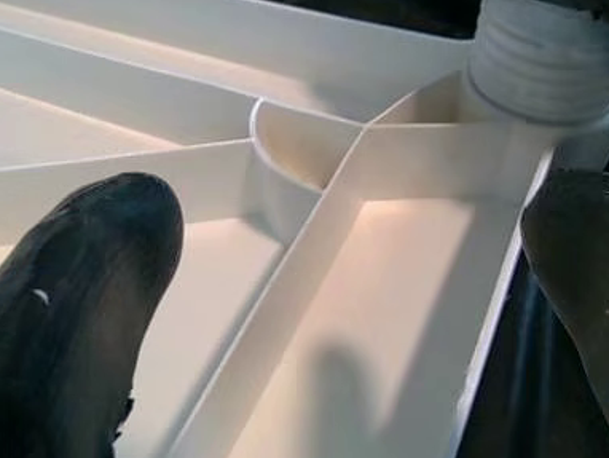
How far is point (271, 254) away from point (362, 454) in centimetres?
6.5

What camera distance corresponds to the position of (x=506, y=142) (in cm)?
20.1

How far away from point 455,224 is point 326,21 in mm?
86

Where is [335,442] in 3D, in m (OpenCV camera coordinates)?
(0.007, 0.050, 0.159)

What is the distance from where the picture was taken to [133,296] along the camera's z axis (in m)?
0.083

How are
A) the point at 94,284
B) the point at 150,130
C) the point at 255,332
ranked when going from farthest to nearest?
the point at 150,130 > the point at 255,332 > the point at 94,284

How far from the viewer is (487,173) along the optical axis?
205 millimetres

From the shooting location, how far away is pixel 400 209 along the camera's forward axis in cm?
20.4

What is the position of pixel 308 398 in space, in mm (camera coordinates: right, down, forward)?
(1, 42, 167)

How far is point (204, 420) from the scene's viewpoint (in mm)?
156

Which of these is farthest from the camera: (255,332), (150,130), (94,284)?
(150,130)

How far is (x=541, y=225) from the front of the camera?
101 millimetres

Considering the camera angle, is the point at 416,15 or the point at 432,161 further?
the point at 416,15

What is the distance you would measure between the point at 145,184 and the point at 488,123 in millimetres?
137

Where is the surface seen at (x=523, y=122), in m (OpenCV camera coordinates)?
(0.068, -0.033, 0.199)

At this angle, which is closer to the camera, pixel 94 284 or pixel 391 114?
pixel 94 284

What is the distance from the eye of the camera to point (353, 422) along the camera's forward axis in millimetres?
161

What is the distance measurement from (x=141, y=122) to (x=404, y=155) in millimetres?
95

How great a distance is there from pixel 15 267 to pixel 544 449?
0.132 meters

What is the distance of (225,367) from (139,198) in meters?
0.079

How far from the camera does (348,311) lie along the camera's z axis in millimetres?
183

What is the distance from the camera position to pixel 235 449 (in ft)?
0.524

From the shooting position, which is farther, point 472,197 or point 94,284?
point 472,197
